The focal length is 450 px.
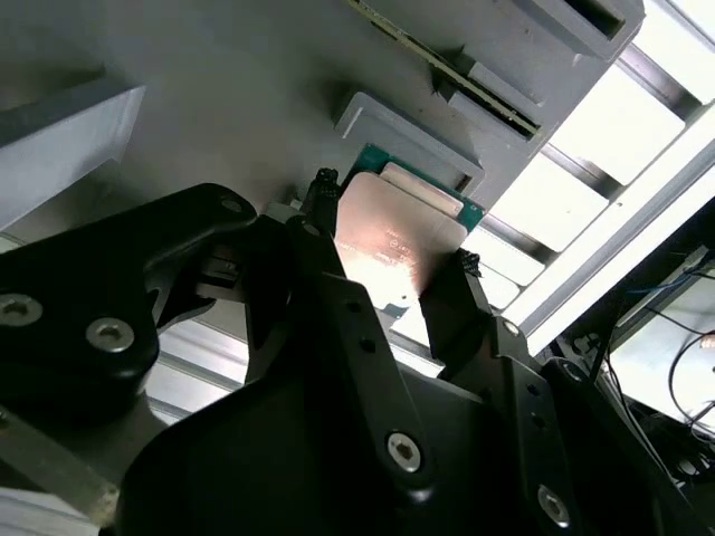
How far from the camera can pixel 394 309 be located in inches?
6.37

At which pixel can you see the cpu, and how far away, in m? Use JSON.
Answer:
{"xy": [392, 237], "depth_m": 0.142}

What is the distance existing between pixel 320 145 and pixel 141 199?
8.1cm

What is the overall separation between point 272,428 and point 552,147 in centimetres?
16.6

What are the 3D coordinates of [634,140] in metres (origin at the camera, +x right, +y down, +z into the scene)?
(0.113, -0.051, 0.179)

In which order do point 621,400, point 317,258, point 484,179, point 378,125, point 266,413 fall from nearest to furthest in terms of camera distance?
point 266,413 → point 317,258 → point 378,125 → point 484,179 → point 621,400

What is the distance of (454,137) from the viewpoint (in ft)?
0.562

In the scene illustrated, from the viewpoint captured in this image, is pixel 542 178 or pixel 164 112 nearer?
pixel 164 112

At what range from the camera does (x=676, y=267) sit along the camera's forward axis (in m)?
0.923

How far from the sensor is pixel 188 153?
0.176m

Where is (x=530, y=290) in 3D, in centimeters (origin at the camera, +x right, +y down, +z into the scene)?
(8.7, 1.2, 22.0)

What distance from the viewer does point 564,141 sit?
180mm

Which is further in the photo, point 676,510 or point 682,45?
point 682,45

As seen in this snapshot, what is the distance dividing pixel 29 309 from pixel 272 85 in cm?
12.5

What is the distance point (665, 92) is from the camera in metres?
0.169

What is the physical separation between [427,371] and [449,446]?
0.180 m

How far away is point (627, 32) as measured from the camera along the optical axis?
13.1 cm

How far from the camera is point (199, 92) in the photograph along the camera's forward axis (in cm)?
16.3
